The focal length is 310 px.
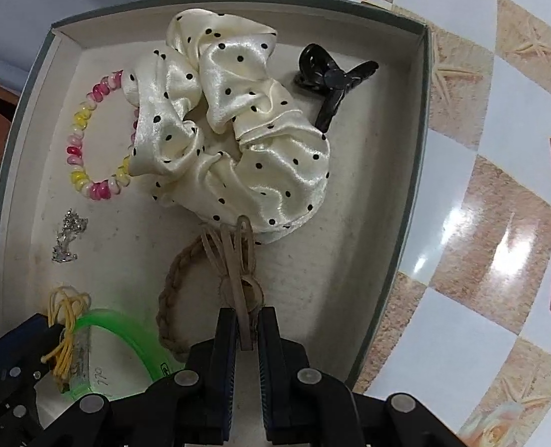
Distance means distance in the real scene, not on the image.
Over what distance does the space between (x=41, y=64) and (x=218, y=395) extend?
20.5cm

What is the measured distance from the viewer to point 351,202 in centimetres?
12.6

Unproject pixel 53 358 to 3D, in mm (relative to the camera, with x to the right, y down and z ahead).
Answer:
(-121, 74, 125)

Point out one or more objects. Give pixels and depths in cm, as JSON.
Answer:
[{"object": "checkered desk", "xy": [477, 110], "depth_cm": 12.1}, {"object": "tan bow-shaped clip", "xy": [235, 260], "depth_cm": 11.5}]

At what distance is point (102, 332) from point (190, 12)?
16.7 centimetres

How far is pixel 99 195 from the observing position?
14.4 cm

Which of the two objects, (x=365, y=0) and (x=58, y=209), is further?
(x=58, y=209)

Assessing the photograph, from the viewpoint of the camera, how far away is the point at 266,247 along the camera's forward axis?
0.430ft

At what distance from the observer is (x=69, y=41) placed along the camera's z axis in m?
0.143

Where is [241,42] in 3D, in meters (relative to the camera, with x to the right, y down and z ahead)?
(-0.011, -0.066, 0.098)

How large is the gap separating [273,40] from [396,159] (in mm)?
67

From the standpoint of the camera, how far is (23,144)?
140mm

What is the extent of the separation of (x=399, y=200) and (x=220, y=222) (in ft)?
0.216

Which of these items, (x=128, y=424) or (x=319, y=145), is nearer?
(x=128, y=424)

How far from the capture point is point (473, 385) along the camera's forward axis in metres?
0.115

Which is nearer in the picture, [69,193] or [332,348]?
[332,348]

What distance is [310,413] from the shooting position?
0.067 metres

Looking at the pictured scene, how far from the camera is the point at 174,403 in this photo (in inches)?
2.43
